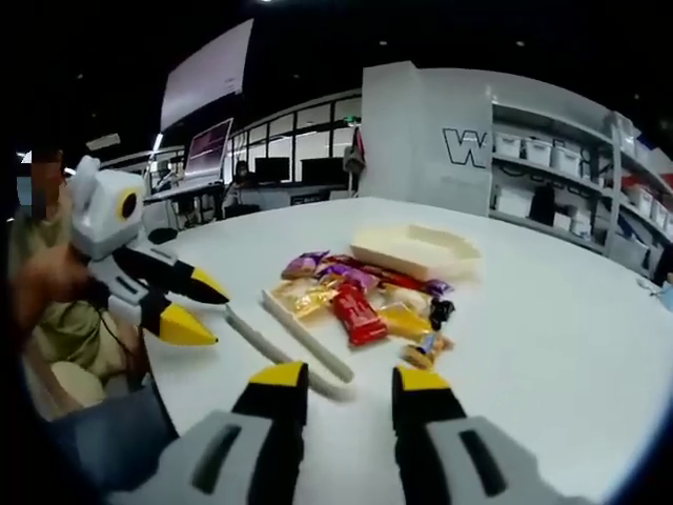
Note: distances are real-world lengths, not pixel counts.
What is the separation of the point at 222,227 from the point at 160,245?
192 millimetres

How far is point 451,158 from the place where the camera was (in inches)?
84.95

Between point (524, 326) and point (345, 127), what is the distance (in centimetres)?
376.3

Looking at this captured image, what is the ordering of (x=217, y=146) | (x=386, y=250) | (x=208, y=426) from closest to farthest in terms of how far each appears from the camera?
(x=208, y=426)
(x=386, y=250)
(x=217, y=146)

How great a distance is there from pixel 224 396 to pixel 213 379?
0.018m

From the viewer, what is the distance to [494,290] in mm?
255

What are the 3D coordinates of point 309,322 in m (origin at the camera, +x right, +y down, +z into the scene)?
(-0.035, 0.052, 0.194)

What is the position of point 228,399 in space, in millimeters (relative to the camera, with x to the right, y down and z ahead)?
(-78, 88, 109)

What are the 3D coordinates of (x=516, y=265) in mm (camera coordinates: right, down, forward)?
(337, 1, 347)

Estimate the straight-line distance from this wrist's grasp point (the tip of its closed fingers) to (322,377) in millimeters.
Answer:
36

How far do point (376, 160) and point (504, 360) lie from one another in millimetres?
2682

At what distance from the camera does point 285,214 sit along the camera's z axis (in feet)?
2.323

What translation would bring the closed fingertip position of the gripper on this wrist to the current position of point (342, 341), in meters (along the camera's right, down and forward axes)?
(-0.016, 0.008, 0.047)

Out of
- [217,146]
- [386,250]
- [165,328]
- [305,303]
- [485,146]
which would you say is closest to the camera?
[165,328]

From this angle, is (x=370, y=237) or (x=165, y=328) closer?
(x=165, y=328)

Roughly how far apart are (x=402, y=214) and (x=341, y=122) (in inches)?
127.41

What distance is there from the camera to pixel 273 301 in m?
0.202

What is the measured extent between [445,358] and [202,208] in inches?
155.47

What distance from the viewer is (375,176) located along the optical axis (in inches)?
99.30

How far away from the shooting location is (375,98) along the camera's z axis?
2148mm

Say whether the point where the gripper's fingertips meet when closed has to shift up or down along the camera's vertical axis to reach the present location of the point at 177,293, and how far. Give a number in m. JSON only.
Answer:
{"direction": "up", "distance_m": 0.027}

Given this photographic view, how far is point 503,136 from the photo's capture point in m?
1.384

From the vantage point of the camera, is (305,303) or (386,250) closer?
(305,303)

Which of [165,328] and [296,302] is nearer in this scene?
[165,328]

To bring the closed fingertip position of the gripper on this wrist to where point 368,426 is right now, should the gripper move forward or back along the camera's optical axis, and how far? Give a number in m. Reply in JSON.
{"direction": "back", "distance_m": 0.025}

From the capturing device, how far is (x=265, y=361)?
5.77 inches

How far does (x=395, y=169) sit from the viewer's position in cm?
238.9
